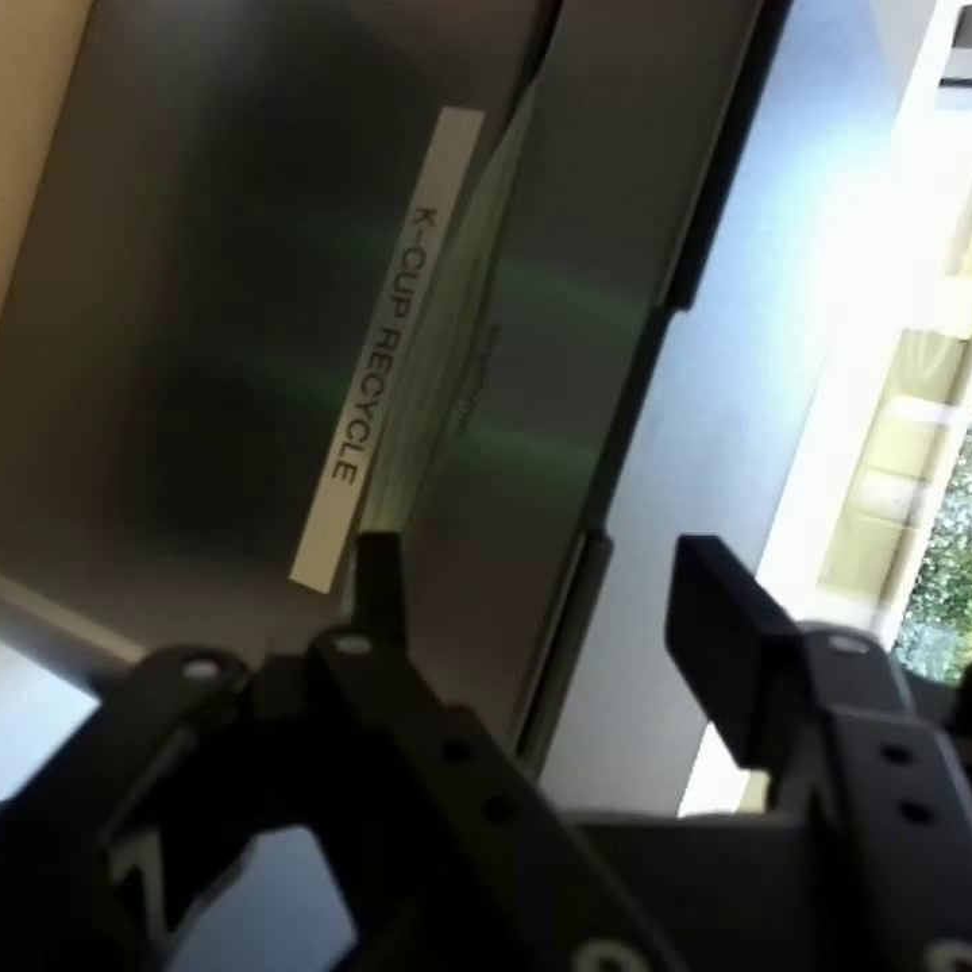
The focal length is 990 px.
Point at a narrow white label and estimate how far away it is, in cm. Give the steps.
Pixel: (396, 315)
Opposite edges: (308, 586), (462, 108)
Size in pixels = √((462 - 308)² + (586 - 108)²) = 502 px
Actual size ≈ 12.6 cm
Distance from the camera = focal length × actual size / size in pixels = 990 × 12.6 / 502 = 24.8 cm
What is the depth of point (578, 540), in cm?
21.6
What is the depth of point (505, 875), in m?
0.078
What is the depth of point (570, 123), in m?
0.231
